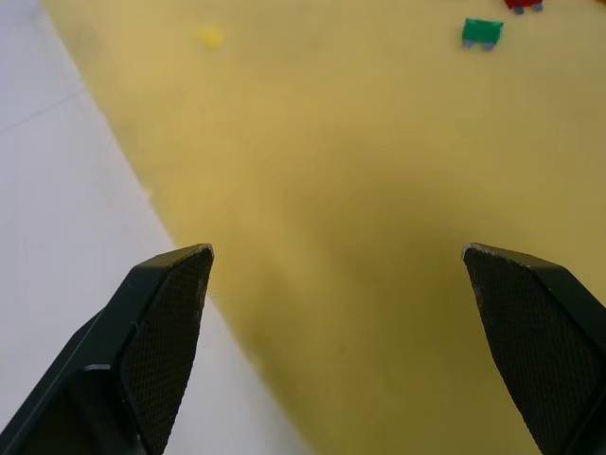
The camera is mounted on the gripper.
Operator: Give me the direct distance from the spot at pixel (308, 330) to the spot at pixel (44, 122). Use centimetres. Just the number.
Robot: 22.6
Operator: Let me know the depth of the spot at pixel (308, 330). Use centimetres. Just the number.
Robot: 13.2
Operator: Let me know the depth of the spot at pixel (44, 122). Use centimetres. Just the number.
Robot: 23.8
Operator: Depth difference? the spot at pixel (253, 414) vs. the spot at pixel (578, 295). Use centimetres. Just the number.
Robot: 5.6
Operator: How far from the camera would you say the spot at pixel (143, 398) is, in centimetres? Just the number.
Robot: 6.1
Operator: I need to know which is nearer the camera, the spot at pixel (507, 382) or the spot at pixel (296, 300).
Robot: spot at pixel (507, 382)
